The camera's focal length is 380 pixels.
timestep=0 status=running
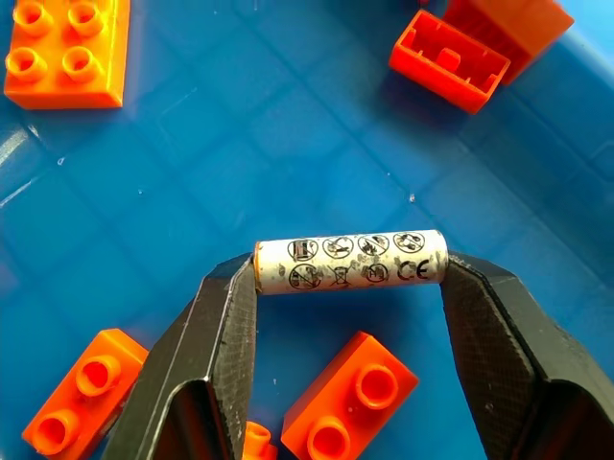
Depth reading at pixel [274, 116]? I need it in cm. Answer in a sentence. From the lens, pixel [274, 116] is about 11.8 centimetres away.
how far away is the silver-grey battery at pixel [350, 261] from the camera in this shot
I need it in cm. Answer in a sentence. From the lens, the silver-grey battery at pixel [350, 261] is about 9.4 centimetres away.
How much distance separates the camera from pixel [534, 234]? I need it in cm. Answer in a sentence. The depth of pixel [534, 234] is 11.2 centimetres.
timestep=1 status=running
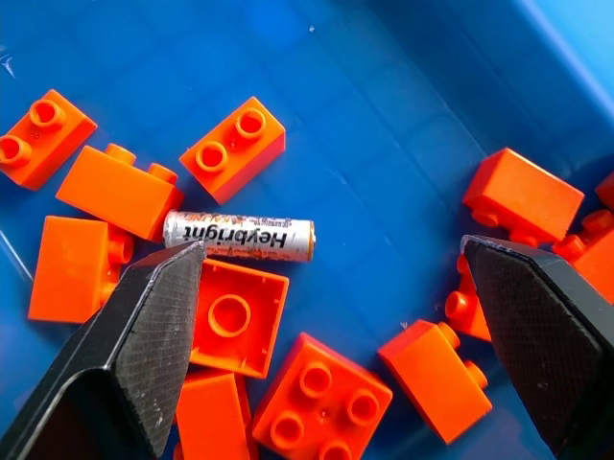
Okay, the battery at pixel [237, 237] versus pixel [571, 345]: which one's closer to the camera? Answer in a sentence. For the battery at pixel [237, 237] versus pixel [571, 345], closer to the camera is pixel [571, 345].
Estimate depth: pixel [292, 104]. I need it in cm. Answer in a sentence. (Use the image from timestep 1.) The z-distance from the camera to pixel [292, 104] is 13.5 centimetres.
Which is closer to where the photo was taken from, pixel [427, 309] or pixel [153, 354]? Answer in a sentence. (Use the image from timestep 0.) Between pixel [427, 309] and pixel [153, 354], the lens is nearest to pixel [153, 354].
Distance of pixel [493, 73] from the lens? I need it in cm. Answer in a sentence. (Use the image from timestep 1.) The camera sees pixel [493, 73] at a depth of 13.6 centimetres.
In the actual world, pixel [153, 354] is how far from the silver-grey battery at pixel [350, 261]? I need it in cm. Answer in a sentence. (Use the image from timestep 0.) distance from pixel [153, 354] to the silver-grey battery at pixel [350, 261] is roughly 5.0 centimetres
